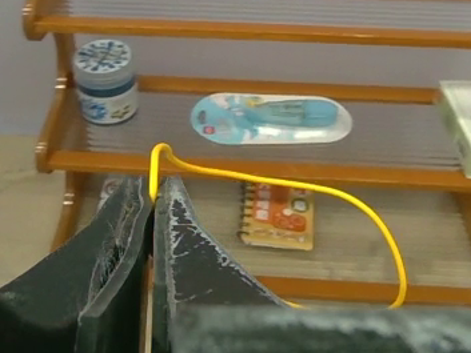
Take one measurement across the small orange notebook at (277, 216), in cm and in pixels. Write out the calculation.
Actual size ≈ 8.1 cm
Edges: (243, 214), (312, 220)
Size in pixels = √((312 − 243)² + (220 − 214)²) = 69 px
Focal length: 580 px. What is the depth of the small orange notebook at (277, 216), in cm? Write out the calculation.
Depth = focal length × actual size ÷ size in pixels = 580 × 8.1 ÷ 69 = 68.1 cm
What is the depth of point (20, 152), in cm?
79.3
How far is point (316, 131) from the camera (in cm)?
59.2
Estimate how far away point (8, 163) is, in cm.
77.9
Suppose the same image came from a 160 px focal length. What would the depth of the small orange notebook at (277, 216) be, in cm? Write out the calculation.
Depth = focal length × actual size ÷ size in pixels = 160 × 8.1 ÷ 69 = 18.8 cm
